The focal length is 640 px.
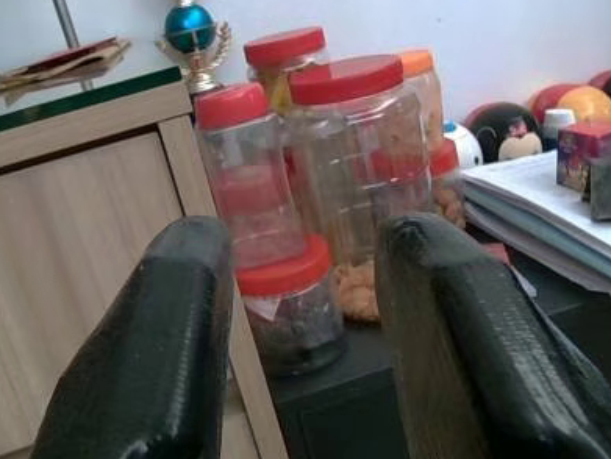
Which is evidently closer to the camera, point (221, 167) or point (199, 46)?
point (221, 167)

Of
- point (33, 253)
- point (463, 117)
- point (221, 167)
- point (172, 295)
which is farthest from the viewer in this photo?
point (463, 117)

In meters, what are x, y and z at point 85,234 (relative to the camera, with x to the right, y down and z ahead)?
(-0.112, 0.003, 0.317)

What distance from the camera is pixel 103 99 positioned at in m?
0.305

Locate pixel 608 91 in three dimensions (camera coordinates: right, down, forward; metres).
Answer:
(0.452, -0.208, 0.970)

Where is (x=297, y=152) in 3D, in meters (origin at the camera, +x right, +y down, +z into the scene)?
(-0.009, -0.081, 0.662)

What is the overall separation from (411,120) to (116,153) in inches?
15.95

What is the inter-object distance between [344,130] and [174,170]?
334 millimetres

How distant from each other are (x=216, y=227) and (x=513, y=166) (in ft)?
2.623

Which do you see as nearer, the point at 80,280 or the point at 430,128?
the point at 80,280

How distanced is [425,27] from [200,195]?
0.712m

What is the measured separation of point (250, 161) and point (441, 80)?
493 millimetres

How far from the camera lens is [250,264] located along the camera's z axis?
0.607 metres

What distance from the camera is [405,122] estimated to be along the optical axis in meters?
0.648

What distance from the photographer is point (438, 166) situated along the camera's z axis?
0.776m

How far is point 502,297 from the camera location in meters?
0.071

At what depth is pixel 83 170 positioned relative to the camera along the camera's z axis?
1.008 ft

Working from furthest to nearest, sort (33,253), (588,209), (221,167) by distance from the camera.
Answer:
(588,209) → (221,167) → (33,253)

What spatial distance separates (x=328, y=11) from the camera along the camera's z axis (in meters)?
0.895

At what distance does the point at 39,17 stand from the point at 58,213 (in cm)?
60.6

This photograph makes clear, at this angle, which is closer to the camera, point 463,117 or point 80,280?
point 80,280

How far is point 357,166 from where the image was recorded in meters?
0.647

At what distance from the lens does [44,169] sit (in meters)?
0.302
